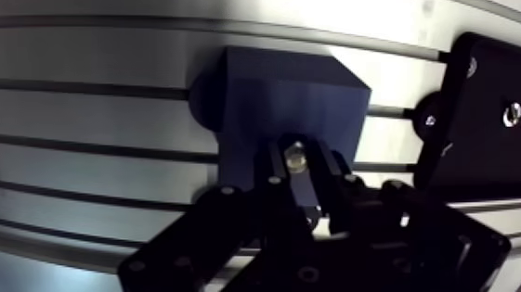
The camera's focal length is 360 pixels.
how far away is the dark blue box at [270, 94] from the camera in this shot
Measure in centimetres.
About 17.6 centimeters

